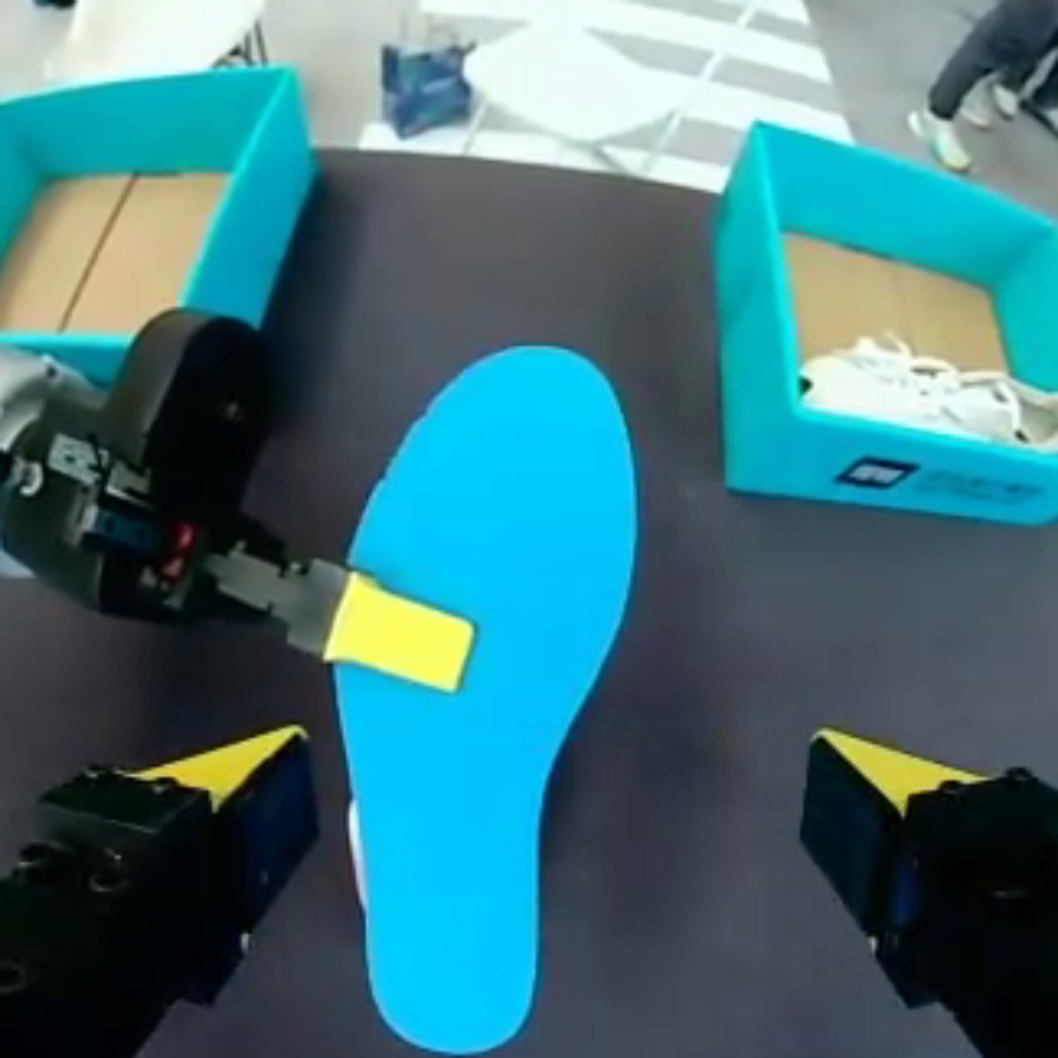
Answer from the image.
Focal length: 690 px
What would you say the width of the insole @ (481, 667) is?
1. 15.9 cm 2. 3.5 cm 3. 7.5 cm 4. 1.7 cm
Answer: 3
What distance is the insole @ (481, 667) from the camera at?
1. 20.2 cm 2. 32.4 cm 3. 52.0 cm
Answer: 1
